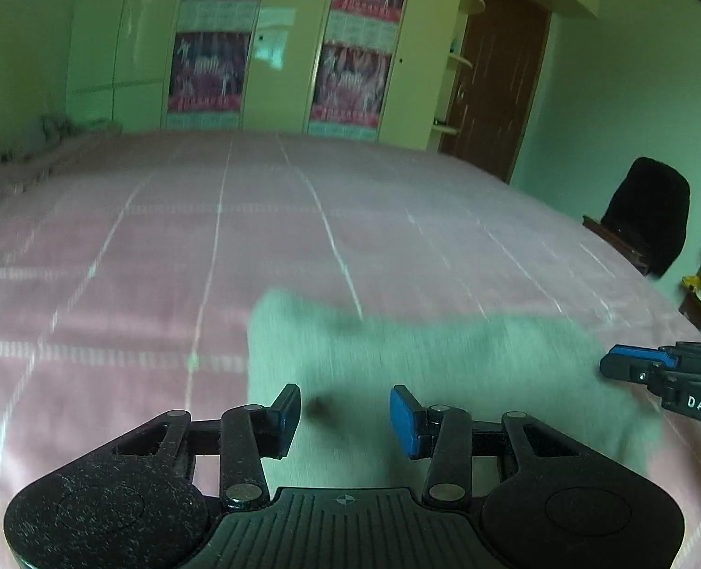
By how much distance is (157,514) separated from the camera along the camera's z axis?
0.05 m

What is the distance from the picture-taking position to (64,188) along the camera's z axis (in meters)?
0.48

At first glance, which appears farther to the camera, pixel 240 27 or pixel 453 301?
pixel 240 27

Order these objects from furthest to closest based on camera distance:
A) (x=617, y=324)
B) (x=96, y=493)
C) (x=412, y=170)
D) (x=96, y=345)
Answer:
(x=412, y=170) → (x=617, y=324) → (x=96, y=345) → (x=96, y=493)

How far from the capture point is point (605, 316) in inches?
17.10

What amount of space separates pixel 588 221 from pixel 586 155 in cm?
77.3

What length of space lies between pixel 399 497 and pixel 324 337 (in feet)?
0.51

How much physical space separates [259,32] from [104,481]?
1.89 meters

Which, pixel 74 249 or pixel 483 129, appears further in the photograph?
pixel 483 129

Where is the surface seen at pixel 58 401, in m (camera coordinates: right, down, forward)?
(-0.210, 0.079, 0.172)

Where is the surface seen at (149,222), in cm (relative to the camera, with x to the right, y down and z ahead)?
(-27.4, -9.0, 41.5)

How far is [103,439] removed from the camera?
16.3 cm

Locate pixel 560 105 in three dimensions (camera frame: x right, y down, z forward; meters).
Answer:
(1.713, -1.496, 2.183)

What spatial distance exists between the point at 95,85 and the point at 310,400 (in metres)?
1.98

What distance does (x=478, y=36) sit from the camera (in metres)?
1.98

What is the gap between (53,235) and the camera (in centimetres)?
35.3

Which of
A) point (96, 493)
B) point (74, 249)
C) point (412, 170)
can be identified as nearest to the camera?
point (96, 493)

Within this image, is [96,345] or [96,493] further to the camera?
[96,345]

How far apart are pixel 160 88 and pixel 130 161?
3.530 feet

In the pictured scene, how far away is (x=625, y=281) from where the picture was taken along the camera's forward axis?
585 mm

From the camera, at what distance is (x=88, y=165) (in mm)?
631

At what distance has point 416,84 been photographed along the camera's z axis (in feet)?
5.71

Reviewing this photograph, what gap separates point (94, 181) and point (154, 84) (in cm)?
123.8
